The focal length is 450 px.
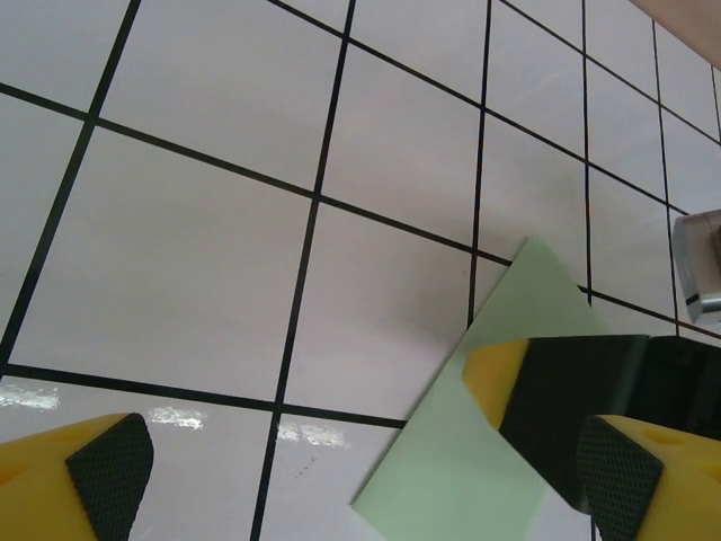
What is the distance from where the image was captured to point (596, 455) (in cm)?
8.8

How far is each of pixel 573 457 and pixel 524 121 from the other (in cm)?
23.4

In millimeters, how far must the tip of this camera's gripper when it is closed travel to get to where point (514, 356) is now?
91

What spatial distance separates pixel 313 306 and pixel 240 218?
0.052m

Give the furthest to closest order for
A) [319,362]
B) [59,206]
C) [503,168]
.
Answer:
[503,168], [319,362], [59,206]

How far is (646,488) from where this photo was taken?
0.073 m

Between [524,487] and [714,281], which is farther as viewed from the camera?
[524,487]

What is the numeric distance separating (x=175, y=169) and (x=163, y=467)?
12.0 centimetres

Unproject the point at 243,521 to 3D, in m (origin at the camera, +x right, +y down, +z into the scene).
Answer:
(-0.045, 0.098, 0.174)

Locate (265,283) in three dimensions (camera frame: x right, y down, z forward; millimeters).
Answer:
(-41, 5, 198)

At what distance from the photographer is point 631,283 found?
0.322m

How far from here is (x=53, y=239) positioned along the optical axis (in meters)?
0.165

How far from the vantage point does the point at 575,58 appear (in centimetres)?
35.0

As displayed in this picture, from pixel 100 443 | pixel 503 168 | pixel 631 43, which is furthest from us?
pixel 631 43

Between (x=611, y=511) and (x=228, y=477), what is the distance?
140 mm

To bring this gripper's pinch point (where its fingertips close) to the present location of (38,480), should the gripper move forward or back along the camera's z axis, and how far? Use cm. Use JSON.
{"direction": "back", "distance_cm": 2.9}

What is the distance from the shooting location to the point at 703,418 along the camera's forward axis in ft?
0.437

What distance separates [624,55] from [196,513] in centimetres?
46.2

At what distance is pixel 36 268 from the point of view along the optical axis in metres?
0.161

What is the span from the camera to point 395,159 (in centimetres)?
24.6

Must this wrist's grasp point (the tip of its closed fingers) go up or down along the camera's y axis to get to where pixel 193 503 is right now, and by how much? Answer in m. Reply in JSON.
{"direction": "down", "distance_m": 0.053}

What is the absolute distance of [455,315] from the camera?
0.243 meters

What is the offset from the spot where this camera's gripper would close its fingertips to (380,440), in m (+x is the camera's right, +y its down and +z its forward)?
(0.009, 0.044, 0.114)

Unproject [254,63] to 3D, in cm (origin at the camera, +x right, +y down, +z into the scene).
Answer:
(-5.2, -10.3, 21.9)

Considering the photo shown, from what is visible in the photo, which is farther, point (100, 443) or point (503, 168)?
point (503, 168)

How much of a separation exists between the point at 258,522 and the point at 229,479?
0.021 m

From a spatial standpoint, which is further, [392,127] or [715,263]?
[392,127]
